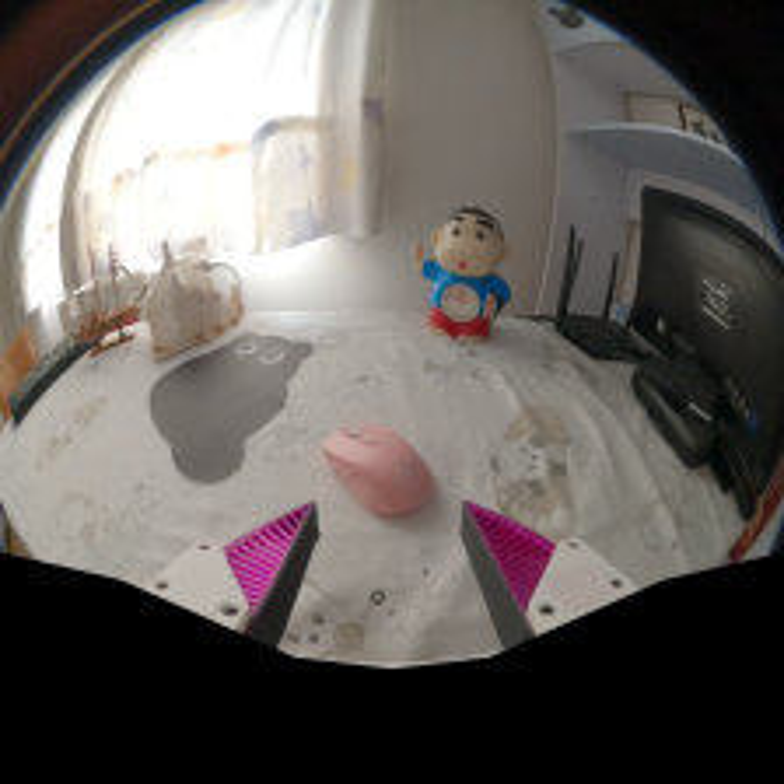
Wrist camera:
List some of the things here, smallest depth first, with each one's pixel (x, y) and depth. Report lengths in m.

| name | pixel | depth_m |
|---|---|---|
| pink computer mouse | [376, 463] | 0.243 |
| gray mouse pad | [204, 407] | 0.325 |
| white fabric bag | [183, 309] | 0.403 |
| cartoon boy figurine | [467, 295] | 0.463 |

